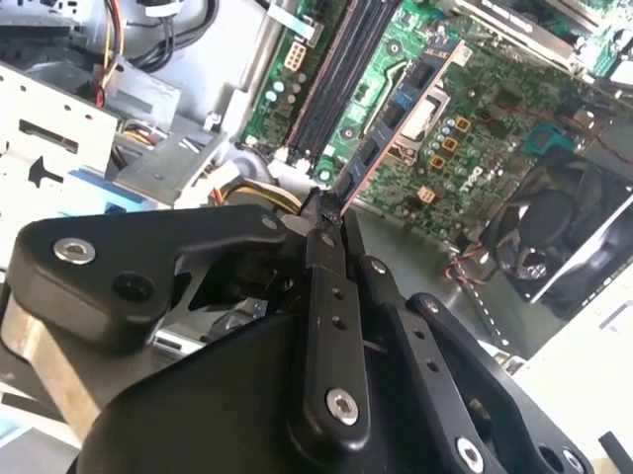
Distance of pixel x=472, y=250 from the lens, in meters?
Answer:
Maybe 0.357m.
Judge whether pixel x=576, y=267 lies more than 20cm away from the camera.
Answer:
yes
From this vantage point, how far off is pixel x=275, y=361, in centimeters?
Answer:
Roughly 7.5cm.
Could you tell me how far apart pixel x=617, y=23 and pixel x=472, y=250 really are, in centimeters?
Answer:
Around 20.6cm.
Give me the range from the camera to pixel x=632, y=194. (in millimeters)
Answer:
About 215mm from the camera.
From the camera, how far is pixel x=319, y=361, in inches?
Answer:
About 2.7in.
